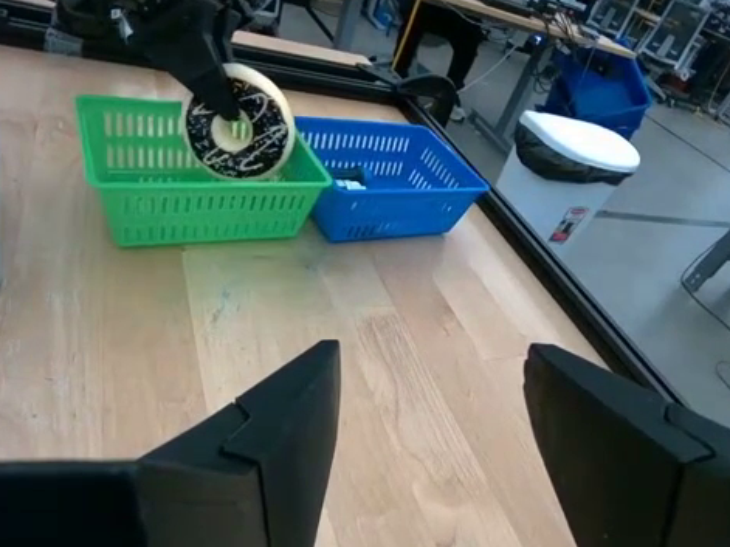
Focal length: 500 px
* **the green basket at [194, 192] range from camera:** 12 inches
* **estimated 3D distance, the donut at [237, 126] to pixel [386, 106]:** 14 inches
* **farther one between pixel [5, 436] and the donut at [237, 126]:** the donut at [237, 126]
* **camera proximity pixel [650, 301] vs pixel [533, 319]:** pixel [533, 319]
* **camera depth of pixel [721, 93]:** 184 inches
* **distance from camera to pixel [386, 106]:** 26 inches
